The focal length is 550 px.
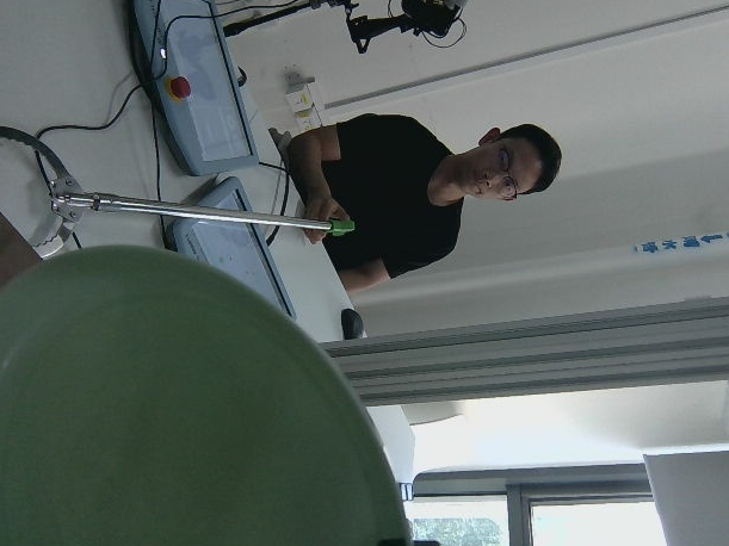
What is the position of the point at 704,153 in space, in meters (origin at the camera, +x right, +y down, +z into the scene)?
(1.383, -0.488, 2.234)

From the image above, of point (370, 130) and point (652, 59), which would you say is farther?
point (652, 59)

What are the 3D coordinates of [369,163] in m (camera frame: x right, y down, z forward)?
(0.014, -0.306, 1.555)

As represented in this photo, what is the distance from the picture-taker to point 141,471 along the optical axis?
0.204m

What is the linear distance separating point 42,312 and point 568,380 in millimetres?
370

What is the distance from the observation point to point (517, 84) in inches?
86.66

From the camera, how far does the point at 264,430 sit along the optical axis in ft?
0.654

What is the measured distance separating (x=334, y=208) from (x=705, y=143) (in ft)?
5.799

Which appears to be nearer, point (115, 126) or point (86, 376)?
point (86, 376)

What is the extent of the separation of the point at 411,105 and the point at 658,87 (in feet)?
3.149

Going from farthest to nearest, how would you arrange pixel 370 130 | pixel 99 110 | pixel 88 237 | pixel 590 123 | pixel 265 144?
pixel 590 123, pixel 370 130, pixel 265 144, pixel 99 110, pixel 88 237

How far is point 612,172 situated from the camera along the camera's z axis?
232.9 cm

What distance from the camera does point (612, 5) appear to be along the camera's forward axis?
1.981 m

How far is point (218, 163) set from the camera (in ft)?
2.952

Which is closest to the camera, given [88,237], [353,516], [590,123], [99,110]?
[353,516]

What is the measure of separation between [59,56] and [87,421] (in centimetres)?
60.6

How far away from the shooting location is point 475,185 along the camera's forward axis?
4.820 ft

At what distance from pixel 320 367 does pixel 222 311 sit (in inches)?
1.64

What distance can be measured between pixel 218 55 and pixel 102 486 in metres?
0.882

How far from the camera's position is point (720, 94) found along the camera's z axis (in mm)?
2111

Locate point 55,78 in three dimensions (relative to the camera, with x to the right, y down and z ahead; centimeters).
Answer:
(-36.0, -22.8, 64.8)

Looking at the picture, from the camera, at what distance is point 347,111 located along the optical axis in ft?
7.815

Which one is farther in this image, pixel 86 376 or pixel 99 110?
pixel 99 110
